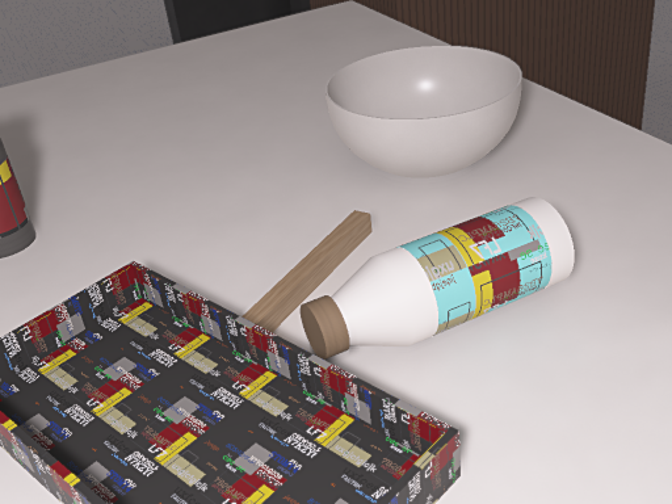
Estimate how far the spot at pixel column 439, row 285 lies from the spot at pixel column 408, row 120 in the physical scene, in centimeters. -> Around 16.0 centimeters.
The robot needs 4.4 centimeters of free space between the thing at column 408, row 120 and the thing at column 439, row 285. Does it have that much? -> Yes.
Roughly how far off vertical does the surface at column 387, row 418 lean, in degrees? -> Around 0°.
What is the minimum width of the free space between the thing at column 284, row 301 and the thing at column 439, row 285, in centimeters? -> Around 2.9 centimeters.
